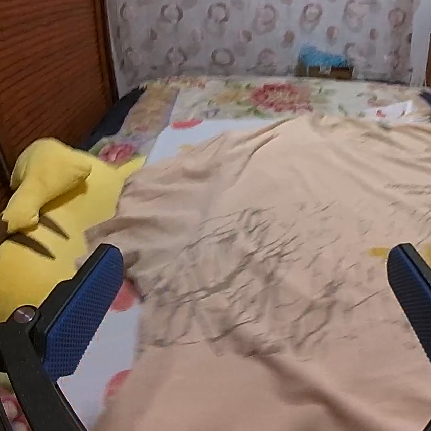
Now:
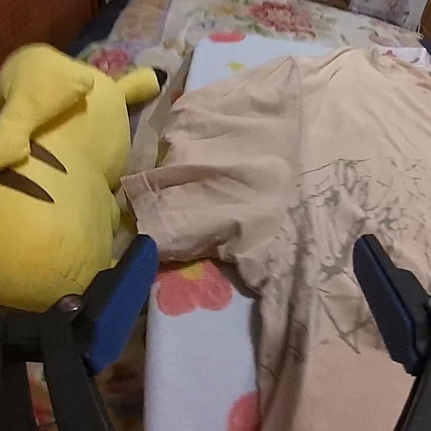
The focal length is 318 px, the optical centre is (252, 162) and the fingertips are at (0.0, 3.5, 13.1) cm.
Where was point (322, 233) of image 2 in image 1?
[209, 263]
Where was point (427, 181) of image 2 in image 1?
[337, 219]
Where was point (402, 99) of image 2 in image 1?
[334, 152]
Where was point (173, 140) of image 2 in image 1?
[120, 204]
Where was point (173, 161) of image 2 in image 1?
[115, 216]
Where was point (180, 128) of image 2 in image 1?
[127, 195]
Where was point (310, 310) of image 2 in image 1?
[185, 316]
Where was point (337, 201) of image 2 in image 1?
[234, 240]
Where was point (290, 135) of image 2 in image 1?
[208, 194]
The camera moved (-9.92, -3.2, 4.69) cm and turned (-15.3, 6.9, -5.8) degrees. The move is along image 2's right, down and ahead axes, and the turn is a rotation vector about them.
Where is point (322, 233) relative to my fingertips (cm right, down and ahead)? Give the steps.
Same point in image 1: (209, 263)
Lens distortion: small
With the camera's turn undone = (209, 263) rotated by (15.3, -6.9, 5.8) degrees = (166, 170)
Shift in x = 166 − 322 = -156 px
Pixels from centre = 166 − 252 = -86 px
Depth = (focal length × move right − pixels from centre × move ahead) ÷ shift = (318 × (-9.92) − (-86) × 4.69) ÷ (-156) = (-3154.56 − (-403.34)) ÷ (-156) = -2751.22 ÷ (-156) = 17.6 cm
Right of the camera ≈ 4.0 cm
Down from the camera ≈ 4.1 cm
From the fingertips = (right, down, depth) − fingertips = (4.0, 4.1, 17.6) − (0.0, 3.5, 13.1) = (4.0, 0.6, 4.5) cm
If I closed now, would that point be between the fingertips? no
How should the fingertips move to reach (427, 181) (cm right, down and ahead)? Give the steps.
Same point in image 1: (337, 219)
Lens distortion: too large to triangulate
Depth ≈ 22.0 cm
Right of the camera ≈ 13.6 cm
Down from the camera ≈ 1.4 cm
From the fingertips = (right, down, depth) − fingertips = (13.6, 1.4, 22.0) − (0.0, 3.5, 13.1) = (13.6, -2.1, 8.9) cm
If I closed now, would that point be between the fingertips? no
